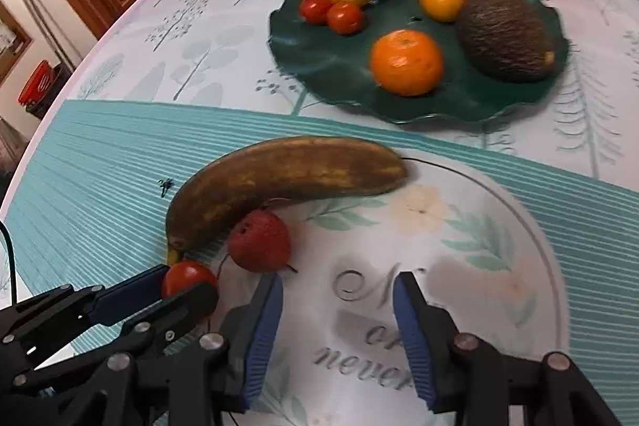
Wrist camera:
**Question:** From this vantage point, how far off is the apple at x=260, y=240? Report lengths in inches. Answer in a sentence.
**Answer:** Seen from the camera, the apple at x=260, y=240 lies at a depth of 6.0 inches.

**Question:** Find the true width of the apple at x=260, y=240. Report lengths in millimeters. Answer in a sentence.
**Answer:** The breadth of the apple at x=260, y=240 is about 34 millimeters.

